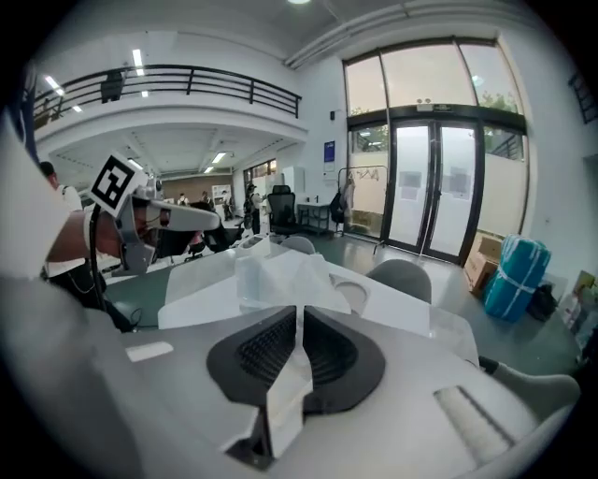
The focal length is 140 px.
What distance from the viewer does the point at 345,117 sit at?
2328 mm

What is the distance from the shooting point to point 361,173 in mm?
2472

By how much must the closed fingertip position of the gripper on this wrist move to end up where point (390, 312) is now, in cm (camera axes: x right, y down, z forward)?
(27.3, 17.5, 24.8)

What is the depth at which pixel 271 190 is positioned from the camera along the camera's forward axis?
387.6cm

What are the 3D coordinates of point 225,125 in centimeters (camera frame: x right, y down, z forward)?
(-129.0, -189.5, 184.7)

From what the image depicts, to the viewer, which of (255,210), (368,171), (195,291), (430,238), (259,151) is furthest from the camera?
(259,151)

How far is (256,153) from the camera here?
4479mm

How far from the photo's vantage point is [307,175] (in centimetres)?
327.6

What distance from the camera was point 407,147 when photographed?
1826 millimetres

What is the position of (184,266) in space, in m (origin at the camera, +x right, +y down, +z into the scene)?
(-0.617, 0.151, 0.609)

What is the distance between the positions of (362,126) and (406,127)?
878 mm

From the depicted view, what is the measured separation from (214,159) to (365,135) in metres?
3.981

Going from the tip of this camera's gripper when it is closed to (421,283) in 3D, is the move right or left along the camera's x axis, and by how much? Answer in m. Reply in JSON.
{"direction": "right", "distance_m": 0.516}

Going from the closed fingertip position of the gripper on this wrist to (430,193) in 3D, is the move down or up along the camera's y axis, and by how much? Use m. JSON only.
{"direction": "up", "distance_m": 0.782}

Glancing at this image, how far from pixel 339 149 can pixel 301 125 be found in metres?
1.108

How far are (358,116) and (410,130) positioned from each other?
1.065 meters

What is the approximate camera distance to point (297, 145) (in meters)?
3.243

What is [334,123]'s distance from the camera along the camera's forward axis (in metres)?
2.389

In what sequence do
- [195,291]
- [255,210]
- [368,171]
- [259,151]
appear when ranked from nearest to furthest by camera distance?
[195,291], [368,171], [255,210], [259,151]

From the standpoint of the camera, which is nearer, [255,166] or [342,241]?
[342,241]

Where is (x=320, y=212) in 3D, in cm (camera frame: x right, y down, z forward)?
(38.4, -51.7, 290.7)

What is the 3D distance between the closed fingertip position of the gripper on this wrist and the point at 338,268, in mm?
538

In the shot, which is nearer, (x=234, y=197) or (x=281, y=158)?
(x=281, y=158)

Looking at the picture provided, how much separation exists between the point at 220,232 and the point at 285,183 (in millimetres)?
2346

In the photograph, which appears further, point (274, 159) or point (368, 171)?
point (274, 159)

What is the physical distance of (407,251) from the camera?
227.2cm

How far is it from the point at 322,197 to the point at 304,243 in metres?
2.536
